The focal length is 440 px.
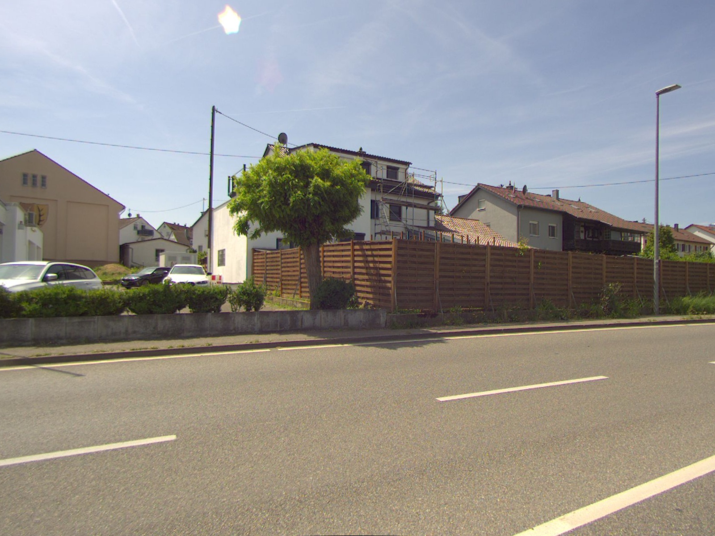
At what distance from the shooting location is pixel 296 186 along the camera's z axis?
984 centimetres

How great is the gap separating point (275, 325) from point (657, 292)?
614 inches

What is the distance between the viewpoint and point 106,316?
27.5 feet

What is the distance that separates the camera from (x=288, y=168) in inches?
394

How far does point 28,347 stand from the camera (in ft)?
23.7

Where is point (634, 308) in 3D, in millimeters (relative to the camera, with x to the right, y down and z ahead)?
(10042, 1414, 15877)

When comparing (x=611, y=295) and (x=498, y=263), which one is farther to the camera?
(x=611, y=295)

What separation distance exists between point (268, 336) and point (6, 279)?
18.8 feet

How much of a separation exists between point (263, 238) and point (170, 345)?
13950 mm

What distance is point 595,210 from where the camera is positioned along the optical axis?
47159mm

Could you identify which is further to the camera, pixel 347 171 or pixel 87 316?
pixel 347 171

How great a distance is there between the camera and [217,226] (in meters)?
25.0

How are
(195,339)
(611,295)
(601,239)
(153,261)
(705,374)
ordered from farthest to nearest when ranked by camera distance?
(153,261) > (601,239) > (611,295) > (195,339) > (705,374)

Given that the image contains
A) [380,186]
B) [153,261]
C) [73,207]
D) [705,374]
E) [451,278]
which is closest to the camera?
[705,374]

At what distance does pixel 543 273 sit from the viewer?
14.0 metres

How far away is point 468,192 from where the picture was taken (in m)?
44.3

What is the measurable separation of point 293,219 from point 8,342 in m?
5.99

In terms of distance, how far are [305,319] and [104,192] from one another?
1872 inches

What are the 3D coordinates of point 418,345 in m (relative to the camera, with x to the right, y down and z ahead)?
(1.23, 1.50, 8.81)

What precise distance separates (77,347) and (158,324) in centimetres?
156

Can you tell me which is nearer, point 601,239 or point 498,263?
point 498,263

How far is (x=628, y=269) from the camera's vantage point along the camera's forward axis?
16443mm

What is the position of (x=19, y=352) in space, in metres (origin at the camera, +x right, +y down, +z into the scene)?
(-5.26, 1.27, 6.88)
